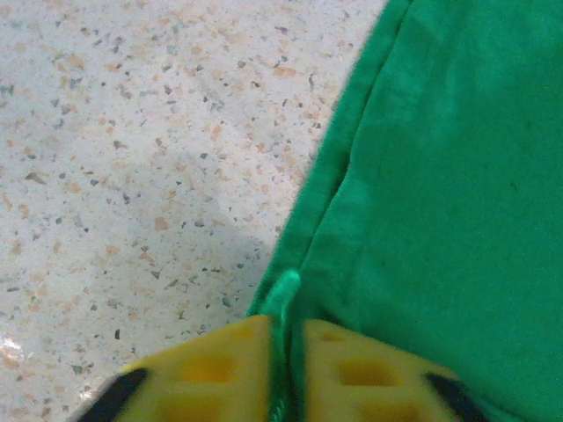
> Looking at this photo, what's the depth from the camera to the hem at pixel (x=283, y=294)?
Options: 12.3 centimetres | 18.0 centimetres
12.3 centimetres
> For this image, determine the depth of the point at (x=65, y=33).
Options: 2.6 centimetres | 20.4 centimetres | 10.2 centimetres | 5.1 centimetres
10.2 centimetres
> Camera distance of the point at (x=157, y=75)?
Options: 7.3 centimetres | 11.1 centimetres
11.1 centimetres
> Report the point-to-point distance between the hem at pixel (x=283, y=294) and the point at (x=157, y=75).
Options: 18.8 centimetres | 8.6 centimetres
8.6 centimetres
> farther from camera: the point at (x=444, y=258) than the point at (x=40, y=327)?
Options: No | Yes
Yes
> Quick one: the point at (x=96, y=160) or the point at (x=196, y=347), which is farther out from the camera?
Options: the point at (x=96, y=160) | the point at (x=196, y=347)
the point at (x=96, y=160)
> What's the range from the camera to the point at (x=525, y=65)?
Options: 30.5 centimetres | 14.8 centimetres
14.8 centimetres
